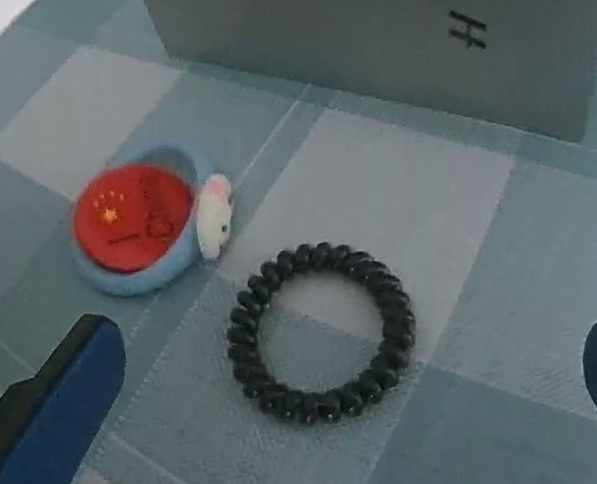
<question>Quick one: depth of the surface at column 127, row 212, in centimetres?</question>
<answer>Roughly 18.0 centimetres.</answer>
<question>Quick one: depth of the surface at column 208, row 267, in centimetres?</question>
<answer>Roughly 17.5 centimetres.</answer>
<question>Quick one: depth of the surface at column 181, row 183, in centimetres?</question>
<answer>Roughly 19.0 centimetres.</answer>
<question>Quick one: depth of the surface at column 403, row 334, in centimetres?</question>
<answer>Roughly 14.5 centimetres.</answer>
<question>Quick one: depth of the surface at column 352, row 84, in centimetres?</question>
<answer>Roughly 19.7 centimetres.</answer>
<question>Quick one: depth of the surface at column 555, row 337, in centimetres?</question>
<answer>Roughly 13.8 centimetres.</answer>
